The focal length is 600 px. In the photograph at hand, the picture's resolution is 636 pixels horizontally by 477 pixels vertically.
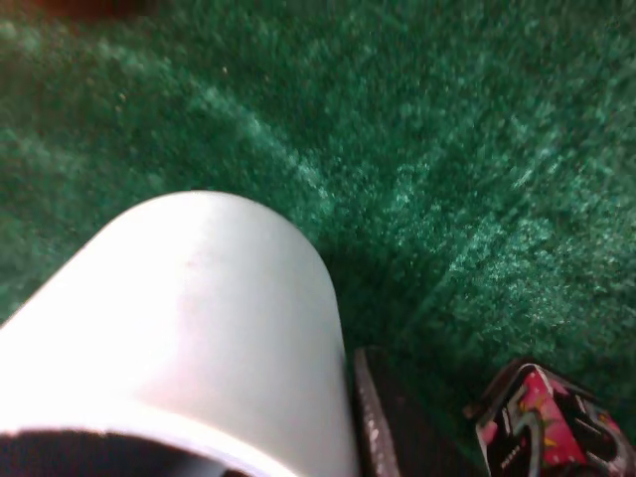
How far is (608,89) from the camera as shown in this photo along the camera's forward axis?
225 mm

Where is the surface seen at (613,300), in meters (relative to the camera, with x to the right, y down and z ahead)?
(0.121, 0.026, 0.252)

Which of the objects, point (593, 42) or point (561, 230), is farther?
point (561, 230)

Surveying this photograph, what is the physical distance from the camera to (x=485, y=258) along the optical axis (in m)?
0.249

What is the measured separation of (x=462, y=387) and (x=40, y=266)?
0.190 meters

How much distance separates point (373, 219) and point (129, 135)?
0.102 metres

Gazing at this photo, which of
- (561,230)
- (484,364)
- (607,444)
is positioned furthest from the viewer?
(484,364)

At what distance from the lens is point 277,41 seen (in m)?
0.225

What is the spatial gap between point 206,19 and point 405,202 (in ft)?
0.336

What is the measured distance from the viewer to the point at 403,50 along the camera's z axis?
22.4 centimetres

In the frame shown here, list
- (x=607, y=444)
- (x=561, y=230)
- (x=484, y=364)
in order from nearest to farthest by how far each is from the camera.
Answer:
(x=607, y=444)
(x=561, y=230)
(x=484, y=364)

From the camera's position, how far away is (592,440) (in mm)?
214

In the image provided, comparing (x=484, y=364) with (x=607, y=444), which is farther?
(x=484, y=364)

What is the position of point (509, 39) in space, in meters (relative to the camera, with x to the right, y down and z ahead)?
(0.068, -0.072, 0.221)

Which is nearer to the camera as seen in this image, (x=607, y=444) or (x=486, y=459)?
(x=607, y=444)

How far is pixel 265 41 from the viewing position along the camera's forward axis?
0.225 meters

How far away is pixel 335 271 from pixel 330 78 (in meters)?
0.079

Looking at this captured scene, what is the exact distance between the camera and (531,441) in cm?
22.3

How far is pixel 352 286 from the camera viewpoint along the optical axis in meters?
0.257

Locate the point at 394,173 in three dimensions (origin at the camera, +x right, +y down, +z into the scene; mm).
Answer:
(29, -26, 239)

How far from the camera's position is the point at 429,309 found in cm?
25.8

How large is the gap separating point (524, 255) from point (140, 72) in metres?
0.167

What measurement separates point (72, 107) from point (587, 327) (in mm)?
227
